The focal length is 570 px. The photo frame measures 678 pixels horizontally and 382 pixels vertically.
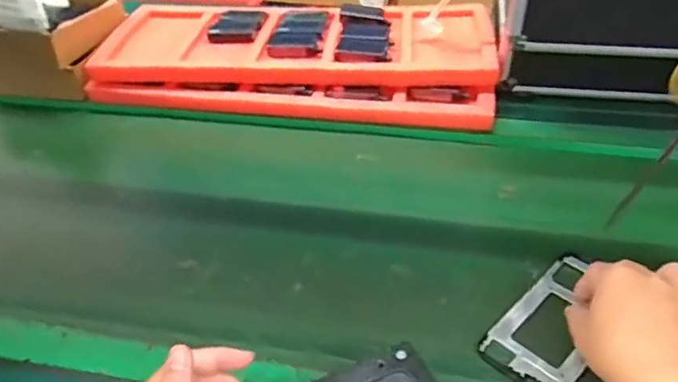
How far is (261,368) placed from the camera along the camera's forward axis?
459 mm

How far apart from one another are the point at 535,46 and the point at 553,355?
38.3 centimetres

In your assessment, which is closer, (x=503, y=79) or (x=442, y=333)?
(x=442, y=333)

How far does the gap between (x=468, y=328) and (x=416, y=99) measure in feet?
1.13

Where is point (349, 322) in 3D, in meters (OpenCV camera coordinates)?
(0.009, 0.119, 0.514)

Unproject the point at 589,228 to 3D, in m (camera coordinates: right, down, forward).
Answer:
(0.262, 0.039, 0.594)

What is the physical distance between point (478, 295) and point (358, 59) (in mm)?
380

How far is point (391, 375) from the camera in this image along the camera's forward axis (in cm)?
41.5

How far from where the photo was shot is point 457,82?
73.7 cm

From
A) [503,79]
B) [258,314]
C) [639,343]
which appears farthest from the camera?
[503,79]

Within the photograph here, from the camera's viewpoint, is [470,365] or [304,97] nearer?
[470,365]

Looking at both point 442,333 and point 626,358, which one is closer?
point 626,358

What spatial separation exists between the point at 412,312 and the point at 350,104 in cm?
33.0

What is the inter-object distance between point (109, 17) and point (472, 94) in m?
0.56

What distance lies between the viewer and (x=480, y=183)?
63.9 centimetres

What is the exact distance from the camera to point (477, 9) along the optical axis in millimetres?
870

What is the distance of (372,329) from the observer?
50.7cm

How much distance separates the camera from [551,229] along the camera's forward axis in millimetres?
594

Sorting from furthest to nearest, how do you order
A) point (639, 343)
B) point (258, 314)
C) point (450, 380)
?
point (258, 314) → point (450, 380) → point (639, 343)

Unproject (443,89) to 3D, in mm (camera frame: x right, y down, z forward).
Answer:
(137, -133, 741)

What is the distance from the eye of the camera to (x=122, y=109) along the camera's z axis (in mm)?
813

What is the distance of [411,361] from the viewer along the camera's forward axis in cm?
42.1

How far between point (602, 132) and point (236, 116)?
0.48 metres
